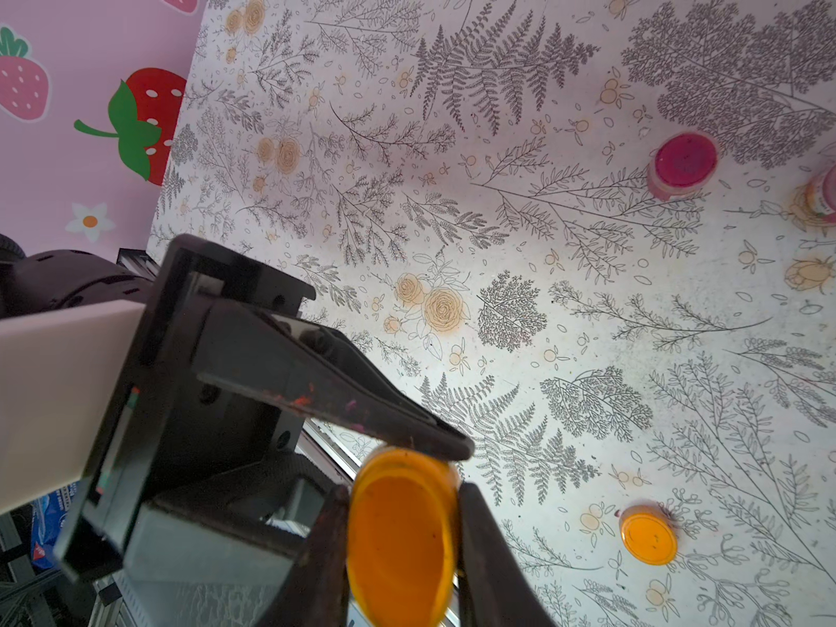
Prompt: Which way should the camera pan to bring the lid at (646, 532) to the centre of the view, right or left?
Response: right

Prompt: Trimming one side off the image so that the pink paint jar at (684, 164) stays in, which side goes, the left or right?
Response: left

Prompt: Reading the picture like a line of English text, which of the small orange paint jar at (405, 508) or the lid would you reach first?
Response: the small orange paint jar

Prompt: Sorting items by how far they are from the camera, closest first, does the lid come after the small orange paint jar at (405, 508)?
Response: yes

Prompt: If the lid and the small orange paint jar at (405, 508) were lined up directly in front of the lens without changing how far each is from it, which would stay fully visible, the small orange paint jar at (405, 508) or the lid?
Response: the small orange paint jar

Prompt: To carry something from the small orange paint jar at (405, 508) over to the pink paint jar at (684, 164), which direction in the camera image does the arm travel, right or left?
Response: right

